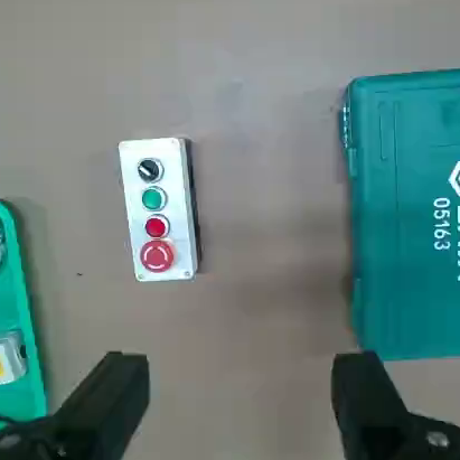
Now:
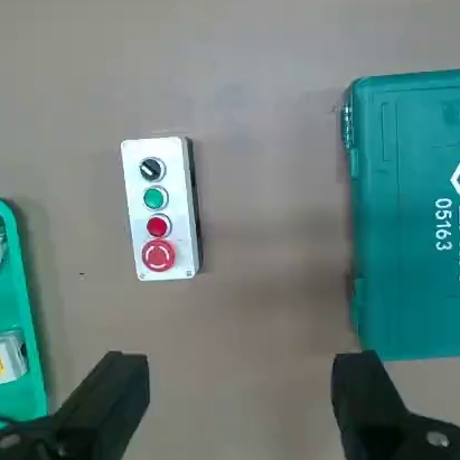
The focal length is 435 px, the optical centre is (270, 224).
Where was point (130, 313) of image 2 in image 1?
[129, 314]
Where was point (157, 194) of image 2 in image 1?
[155, 194]
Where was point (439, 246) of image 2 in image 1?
[437, 246]
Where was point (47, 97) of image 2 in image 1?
[45, 98]
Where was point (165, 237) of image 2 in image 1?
[163, 238]
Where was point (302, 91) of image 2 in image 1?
[300, 91]
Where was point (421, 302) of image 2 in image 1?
[420, 302]
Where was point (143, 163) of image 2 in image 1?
[141, 164]
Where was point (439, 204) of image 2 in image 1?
[437, 203]
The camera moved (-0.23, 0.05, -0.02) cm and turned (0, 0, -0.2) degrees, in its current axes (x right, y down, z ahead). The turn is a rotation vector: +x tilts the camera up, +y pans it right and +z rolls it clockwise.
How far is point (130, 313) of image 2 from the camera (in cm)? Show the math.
Same point in image 1: (129, 314)
Lens distortion: small
Without the rotation = (129, 314) rotated by (0, 0, 0.2) degrees = (129, 314)
Shift in x = 129 − 130 = -1 px, too small to triangulate
Depth by eye ≈ 60.8 cm
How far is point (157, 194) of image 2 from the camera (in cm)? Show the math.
Same point in image 1: (155, 194)
Lens distortion: small
Without the rotation = (155, 194) rotated by (0, 0, 0.2) degrees = (155, 194)
Shift in x = 155 − 157 = -2 px, too small to triangulate
Depth by eye ≈ 50.0 cm
